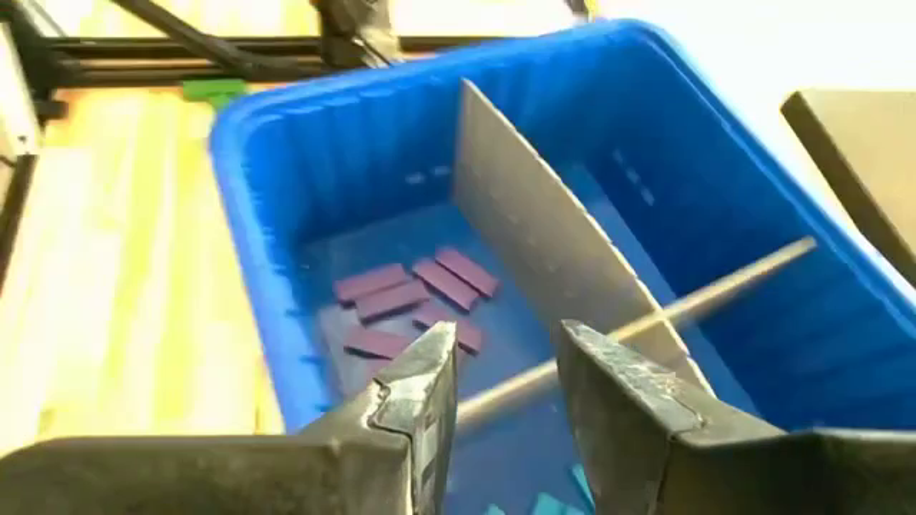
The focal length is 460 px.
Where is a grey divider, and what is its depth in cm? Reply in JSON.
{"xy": [577, 279], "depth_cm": 41.4}
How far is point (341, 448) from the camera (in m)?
0.036
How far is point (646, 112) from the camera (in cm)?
48.6
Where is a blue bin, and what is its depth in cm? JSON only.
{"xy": [332, 148], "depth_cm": 41.6}
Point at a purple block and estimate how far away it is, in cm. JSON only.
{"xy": [452, 259], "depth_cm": 52.9}
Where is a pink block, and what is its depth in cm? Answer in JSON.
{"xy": [387, 276], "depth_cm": 51.3}
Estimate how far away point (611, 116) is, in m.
0.522
